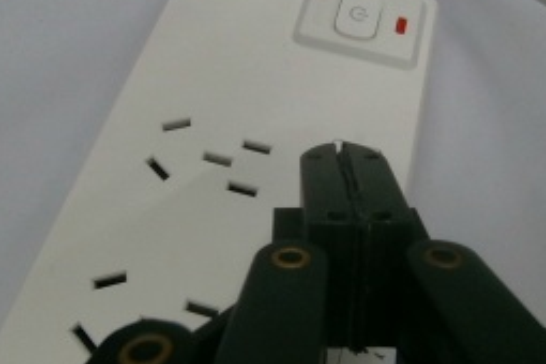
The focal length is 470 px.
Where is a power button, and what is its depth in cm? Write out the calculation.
Location: (362, 5)
Opposite edges: (337, 16), (380, 16)
Size in pixels = 380 − 337 = 43 px
Physical size ≈ 1.3 cm
Depth = focal length × physical size ÷ size in pixels = 470 × 1.3 ÷ 43 = 14.2 cm
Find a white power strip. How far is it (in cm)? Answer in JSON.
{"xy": [279, 69], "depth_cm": 13.7}
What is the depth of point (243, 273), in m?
0.111
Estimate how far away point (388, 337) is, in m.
0.080
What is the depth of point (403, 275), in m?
0.075
